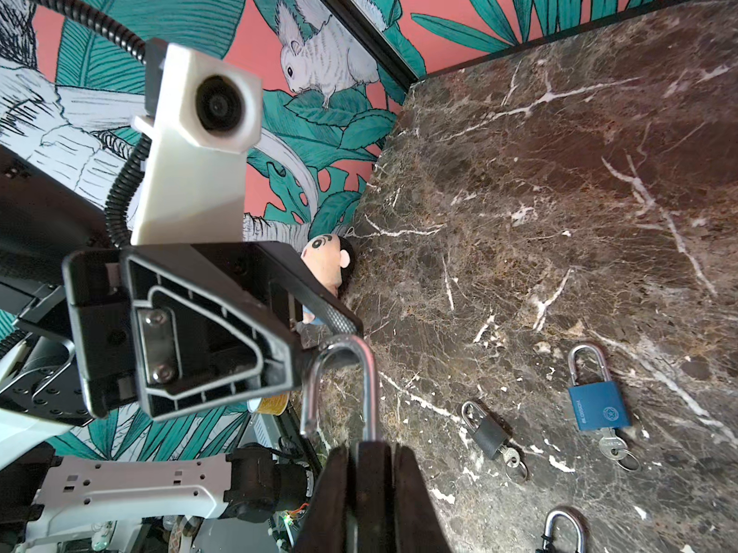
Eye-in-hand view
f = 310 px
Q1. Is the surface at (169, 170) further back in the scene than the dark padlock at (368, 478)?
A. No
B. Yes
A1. B.

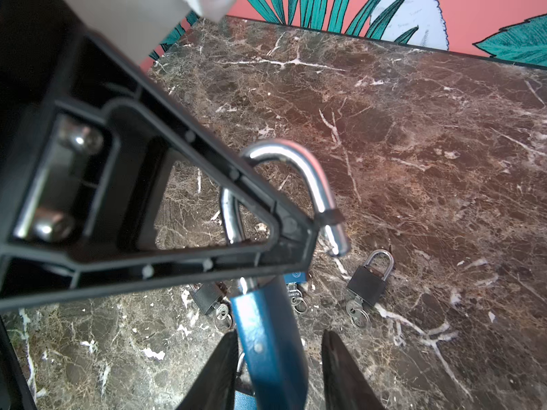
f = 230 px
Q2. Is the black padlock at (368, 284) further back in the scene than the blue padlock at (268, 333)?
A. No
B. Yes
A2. B.

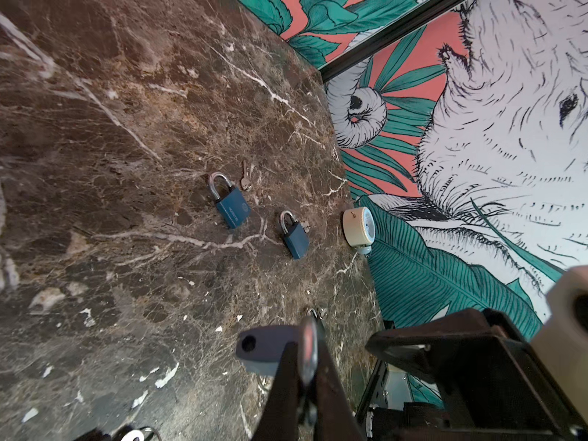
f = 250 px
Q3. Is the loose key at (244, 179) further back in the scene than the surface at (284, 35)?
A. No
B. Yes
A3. A.

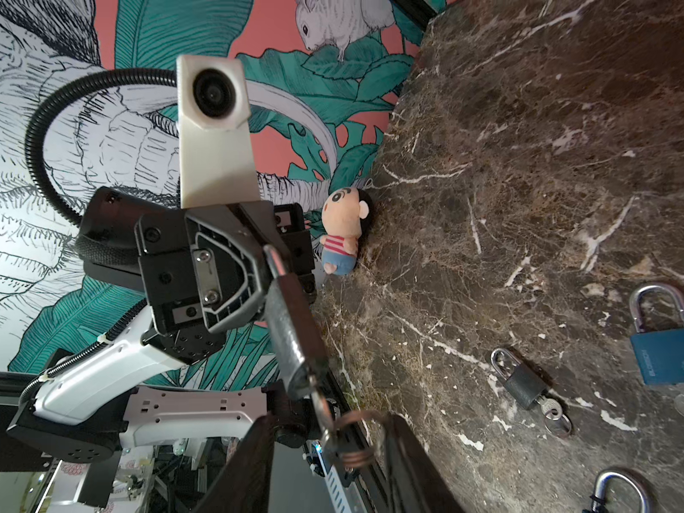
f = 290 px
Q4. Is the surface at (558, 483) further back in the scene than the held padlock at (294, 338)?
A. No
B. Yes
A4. B.

